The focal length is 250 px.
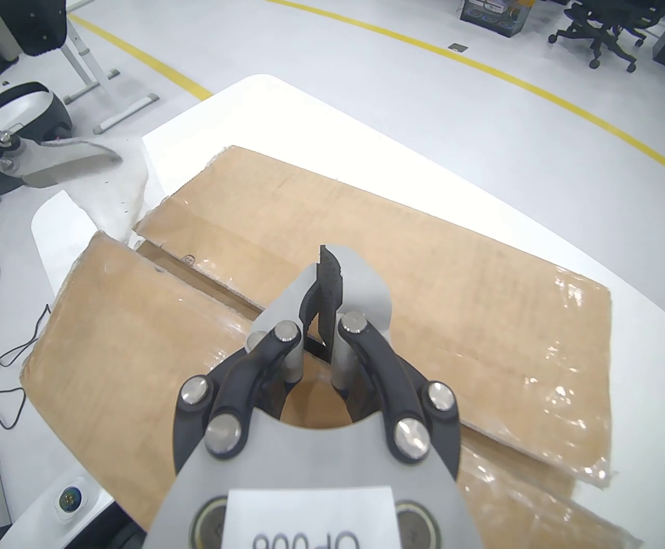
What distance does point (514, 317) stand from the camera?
141mm

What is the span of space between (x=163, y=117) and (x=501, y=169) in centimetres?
196.0

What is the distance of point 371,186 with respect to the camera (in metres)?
0.40

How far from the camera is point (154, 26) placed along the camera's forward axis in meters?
2.19

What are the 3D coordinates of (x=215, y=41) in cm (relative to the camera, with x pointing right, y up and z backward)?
(-85.7, 184.8, -191.3)

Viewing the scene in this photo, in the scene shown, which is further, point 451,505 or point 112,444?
point 112,444

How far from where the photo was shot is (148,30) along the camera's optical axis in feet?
7.05

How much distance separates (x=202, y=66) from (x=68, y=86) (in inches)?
45.63

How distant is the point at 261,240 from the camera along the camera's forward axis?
0.572ft

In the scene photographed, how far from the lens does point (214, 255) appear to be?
16.8cm

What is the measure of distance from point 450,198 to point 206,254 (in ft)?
1.19

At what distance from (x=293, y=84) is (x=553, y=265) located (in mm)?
1869

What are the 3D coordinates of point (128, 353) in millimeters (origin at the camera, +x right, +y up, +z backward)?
(-117, -52, -148)

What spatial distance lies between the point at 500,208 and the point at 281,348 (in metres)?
0.42

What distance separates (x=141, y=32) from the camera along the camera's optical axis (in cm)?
215.1

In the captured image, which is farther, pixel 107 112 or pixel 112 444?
pixel 107 112

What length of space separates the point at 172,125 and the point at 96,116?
1758 millimetres

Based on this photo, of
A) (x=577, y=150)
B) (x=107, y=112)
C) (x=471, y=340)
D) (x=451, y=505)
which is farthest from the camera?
(x=107, y=112)

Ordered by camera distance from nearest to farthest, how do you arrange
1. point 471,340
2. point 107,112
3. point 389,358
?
point 389,358 < point 471,340 < point 107,112

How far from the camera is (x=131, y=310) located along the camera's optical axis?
154 mm

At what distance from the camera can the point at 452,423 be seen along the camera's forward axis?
6.3cm

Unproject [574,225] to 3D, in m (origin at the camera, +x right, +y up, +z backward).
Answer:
(1.131, 0.188, -1.014)

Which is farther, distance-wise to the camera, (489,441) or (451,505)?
(489,441)
